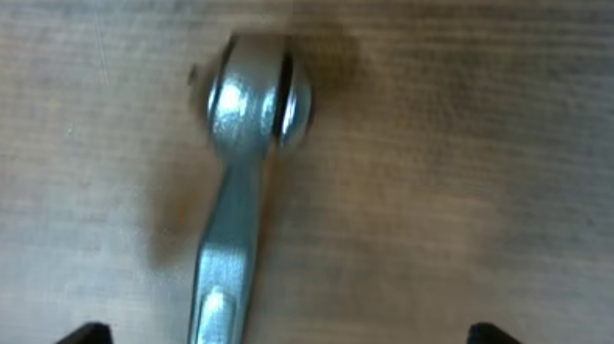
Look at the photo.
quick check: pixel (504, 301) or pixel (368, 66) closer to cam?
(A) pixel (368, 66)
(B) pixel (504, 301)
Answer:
A
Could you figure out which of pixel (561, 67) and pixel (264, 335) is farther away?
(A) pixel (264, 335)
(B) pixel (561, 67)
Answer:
A
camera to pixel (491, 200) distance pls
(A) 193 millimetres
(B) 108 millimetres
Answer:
B
